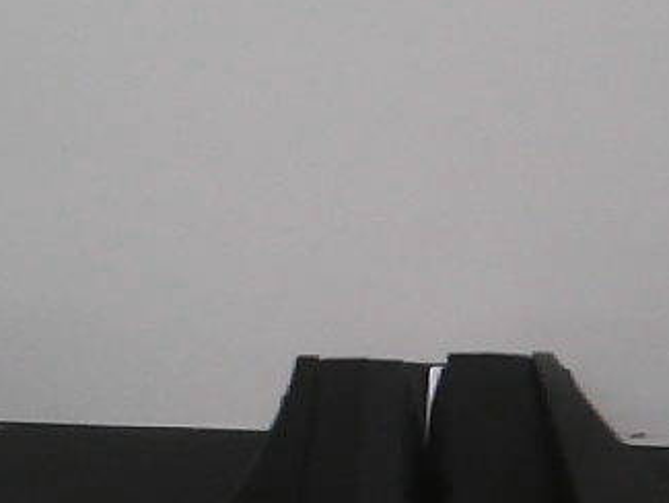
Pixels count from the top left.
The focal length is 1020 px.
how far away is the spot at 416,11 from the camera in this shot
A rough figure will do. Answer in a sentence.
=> I'd say 74 cm.
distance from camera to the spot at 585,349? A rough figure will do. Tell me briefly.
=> 83 cm or so.
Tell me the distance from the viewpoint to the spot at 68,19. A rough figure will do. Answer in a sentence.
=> It's about 77 cm away.
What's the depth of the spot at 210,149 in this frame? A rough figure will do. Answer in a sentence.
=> It's about 80 cm away.
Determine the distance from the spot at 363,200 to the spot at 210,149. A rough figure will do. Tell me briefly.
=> Straight line: 13 cm.
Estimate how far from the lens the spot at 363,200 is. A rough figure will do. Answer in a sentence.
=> It's roughly 80 cm from the lens.
